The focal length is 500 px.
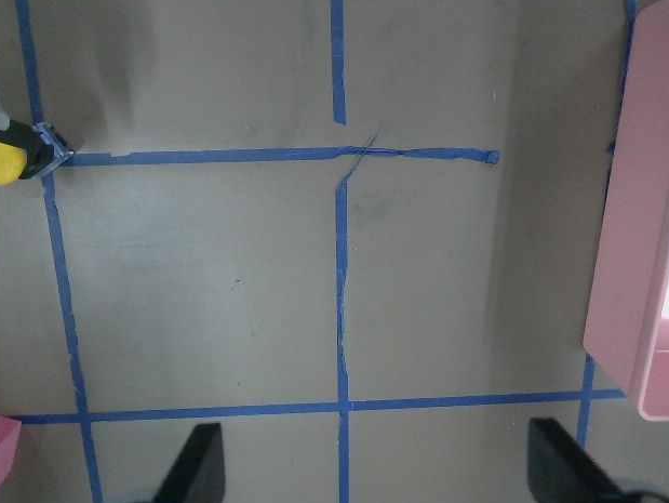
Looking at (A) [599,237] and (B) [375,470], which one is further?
(B) [375,470]

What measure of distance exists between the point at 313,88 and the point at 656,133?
0.263 meters

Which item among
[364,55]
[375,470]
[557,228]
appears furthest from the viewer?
[375,470]

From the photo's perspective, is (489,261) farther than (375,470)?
No

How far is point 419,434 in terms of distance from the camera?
1.611ft

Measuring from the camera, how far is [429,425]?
489 millimetres

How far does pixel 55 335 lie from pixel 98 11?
0.277 metres

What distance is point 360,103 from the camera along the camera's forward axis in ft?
1.354

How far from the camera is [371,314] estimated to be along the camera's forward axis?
45.8 centimetres

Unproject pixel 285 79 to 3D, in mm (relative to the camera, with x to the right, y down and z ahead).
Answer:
(-39, -139, 405)

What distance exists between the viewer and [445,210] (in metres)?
0.438

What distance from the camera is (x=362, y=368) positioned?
0.471m

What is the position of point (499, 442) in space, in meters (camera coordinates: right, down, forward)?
(0.164, 0.190, 0.498)

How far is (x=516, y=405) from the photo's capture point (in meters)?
0.488

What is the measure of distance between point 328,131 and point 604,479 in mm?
347

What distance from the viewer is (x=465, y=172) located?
0.431 meters

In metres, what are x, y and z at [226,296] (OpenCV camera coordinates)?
(-0.096, 0.041, 0.448)

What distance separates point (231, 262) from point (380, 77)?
20.1 centimetres

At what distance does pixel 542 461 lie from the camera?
0.443 feet

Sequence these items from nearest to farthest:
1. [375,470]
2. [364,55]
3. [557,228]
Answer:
[364,55] < [557,228] < [375,470]

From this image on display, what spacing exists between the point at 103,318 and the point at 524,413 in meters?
0.407

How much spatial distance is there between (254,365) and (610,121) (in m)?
0.379

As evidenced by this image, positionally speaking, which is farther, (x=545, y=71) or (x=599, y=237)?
(x=599, y=237)
